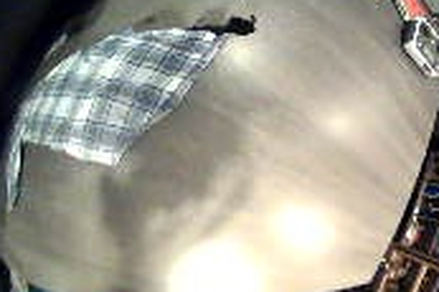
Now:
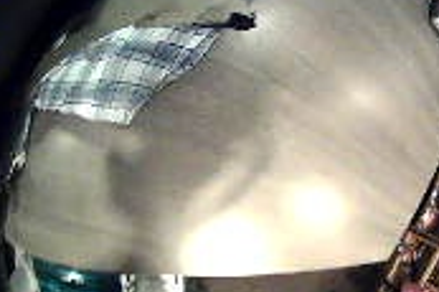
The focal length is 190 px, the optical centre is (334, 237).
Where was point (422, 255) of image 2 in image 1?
[408, 271]
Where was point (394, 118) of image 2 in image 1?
[368, 148]
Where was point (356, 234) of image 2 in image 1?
[338, 259]
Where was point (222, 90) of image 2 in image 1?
[205, 132]
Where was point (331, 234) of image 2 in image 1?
[313, 261]
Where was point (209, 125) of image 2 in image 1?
[194, 166]
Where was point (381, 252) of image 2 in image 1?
[364, 275]
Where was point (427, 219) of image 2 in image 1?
[410, 236]
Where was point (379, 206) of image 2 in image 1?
[358, 230]
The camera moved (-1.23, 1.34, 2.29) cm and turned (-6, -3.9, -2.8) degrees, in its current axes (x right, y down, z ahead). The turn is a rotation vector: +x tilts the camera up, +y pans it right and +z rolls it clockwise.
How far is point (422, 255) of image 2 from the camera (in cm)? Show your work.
Same point in image 1: (408, 271)
Lens distortion: too large to triangulate
Depth by eye ≈ 201.0 cm
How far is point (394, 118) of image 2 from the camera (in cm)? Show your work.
Same point in image 1: (368, 148)
Lens distortion: too large to triangulate
Depth by eye ≈ 35.3 cm
